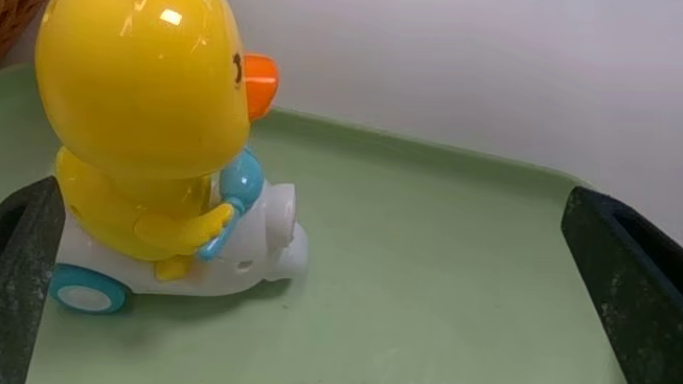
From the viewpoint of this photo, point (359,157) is 28.5 centimetres away.
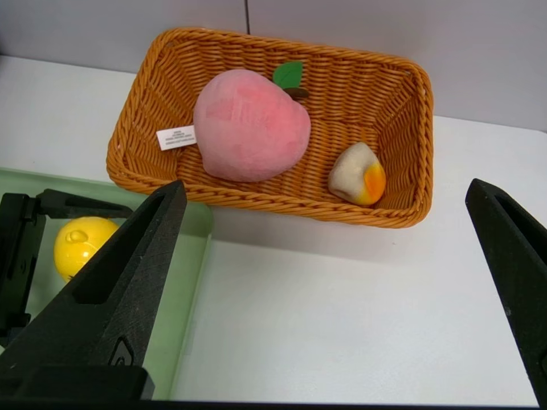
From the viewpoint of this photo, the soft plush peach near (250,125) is 34.6 centimetres away.
